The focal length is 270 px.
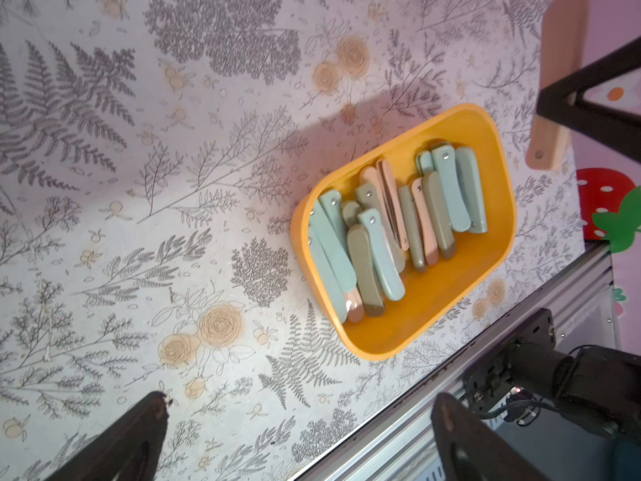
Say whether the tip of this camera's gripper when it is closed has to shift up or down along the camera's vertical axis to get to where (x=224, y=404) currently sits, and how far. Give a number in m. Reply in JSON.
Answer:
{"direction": "down", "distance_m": 0.094}

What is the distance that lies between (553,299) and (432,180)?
0.337m

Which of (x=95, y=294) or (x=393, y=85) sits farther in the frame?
(x=393, y=85)

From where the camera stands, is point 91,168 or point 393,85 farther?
point 393,85

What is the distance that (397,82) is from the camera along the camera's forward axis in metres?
0.315

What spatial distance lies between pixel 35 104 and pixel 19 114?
0.46 inches

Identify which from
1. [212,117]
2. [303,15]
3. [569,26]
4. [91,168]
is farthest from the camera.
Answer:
[303,15]

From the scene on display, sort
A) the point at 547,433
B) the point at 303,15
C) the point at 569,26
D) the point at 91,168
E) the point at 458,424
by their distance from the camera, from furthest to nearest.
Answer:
the point at 547,433
the point at 303,15
the point at 91,168
the point at 569,26
the point at 458,424

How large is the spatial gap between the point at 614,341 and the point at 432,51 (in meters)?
0.638

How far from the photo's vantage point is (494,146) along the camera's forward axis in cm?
29.6

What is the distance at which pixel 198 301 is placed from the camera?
0.773 ft

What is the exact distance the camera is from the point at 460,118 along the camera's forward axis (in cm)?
28.8

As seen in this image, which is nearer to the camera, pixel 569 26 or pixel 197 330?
pixel 569 26

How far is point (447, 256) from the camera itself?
0.329 meters

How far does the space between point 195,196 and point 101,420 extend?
0.190 meters

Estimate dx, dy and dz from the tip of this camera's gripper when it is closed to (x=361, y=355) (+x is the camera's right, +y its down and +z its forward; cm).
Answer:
(4.0, 4.0, 13.8)

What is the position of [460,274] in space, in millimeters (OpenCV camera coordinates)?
(152, 36, 303)

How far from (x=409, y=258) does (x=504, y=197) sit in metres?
0.118

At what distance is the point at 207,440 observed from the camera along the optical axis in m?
0.243

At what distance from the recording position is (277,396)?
27.1 cm

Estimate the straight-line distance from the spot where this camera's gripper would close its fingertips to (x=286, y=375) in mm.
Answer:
200

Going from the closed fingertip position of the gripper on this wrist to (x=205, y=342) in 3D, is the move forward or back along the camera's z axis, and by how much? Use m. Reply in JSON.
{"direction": "forward", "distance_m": 0.146}

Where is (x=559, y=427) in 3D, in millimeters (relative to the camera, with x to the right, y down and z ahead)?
(417, 307, 484)

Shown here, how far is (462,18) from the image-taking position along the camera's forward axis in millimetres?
350

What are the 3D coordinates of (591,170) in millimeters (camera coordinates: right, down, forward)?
(484, -117, 516)

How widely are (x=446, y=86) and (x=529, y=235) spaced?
253mm

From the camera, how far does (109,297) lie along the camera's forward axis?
0.679 ft
